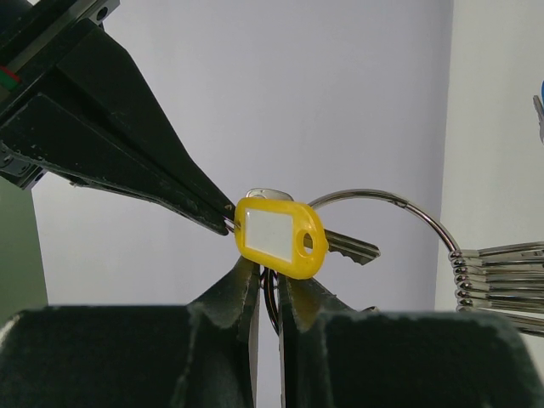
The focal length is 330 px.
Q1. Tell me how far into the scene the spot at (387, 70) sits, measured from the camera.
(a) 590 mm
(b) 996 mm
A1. (a)

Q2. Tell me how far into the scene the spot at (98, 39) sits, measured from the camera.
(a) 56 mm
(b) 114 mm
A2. (b)

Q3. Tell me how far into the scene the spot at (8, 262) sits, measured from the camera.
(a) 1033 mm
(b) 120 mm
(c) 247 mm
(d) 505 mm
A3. (a)

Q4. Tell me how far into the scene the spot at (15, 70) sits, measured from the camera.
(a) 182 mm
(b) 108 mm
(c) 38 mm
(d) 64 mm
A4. (b)

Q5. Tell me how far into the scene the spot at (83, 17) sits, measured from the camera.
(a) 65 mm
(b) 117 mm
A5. (b)

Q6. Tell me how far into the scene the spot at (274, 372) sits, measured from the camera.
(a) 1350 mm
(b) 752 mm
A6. (b)

